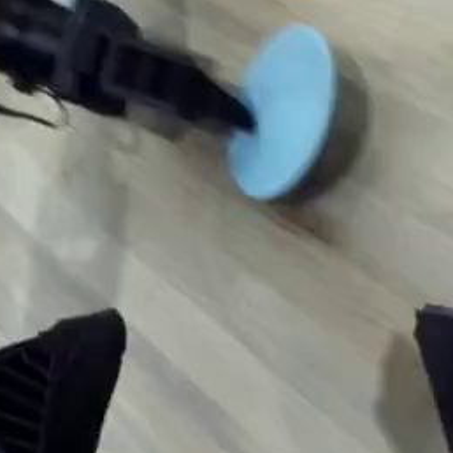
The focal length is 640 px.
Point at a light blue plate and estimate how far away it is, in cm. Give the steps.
Pixel: (290, 78)
Opposite edges: (265, 199), (305, 26)
Size in the image = √((305 − 265)² + (199 − 26)²) = 178 px
Physical size ≈ 11.5 cm
Depth = focal length × physical size / size in the image = 640 × 11.5 / 178 = 41.3 cm
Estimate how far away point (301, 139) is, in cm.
40.9
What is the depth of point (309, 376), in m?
0.427
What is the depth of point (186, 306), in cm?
48.1
